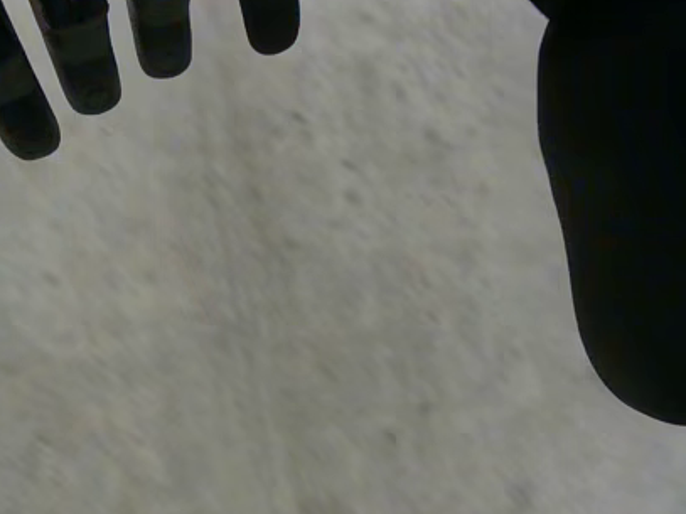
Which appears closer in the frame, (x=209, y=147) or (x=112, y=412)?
(x=112, y=412)

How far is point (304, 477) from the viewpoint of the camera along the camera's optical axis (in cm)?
49.2

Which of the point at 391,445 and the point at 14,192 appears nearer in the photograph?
the point at 14,192

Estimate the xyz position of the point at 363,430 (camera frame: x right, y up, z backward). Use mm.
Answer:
(16, -138, -522)

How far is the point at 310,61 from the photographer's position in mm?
574

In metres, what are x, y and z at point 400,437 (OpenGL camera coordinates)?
(0.046, -0.147, -0.534)

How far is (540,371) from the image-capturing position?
610mm

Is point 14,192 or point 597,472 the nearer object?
point 14,192

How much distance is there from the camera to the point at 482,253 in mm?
610

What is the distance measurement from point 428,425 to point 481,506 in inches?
3.29

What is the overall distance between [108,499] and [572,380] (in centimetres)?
42.3

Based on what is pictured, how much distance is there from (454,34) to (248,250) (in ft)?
0.998

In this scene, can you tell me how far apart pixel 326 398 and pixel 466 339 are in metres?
0.143

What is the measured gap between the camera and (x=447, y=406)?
56.0cm

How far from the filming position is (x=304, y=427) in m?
0.501

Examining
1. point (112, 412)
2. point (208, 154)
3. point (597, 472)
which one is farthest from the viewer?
point (597, 472)

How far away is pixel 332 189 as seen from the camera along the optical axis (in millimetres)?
557

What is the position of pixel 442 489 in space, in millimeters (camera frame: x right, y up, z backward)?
(82, -192, -541)

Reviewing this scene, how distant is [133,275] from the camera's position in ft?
1.539

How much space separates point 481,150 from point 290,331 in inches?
10.21

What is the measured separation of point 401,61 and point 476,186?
131 millimetres

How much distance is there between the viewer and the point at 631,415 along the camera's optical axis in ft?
2.122

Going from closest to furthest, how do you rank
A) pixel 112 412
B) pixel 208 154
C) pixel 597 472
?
pixel 112 412 < pixel 208 154 < pixel 597 472
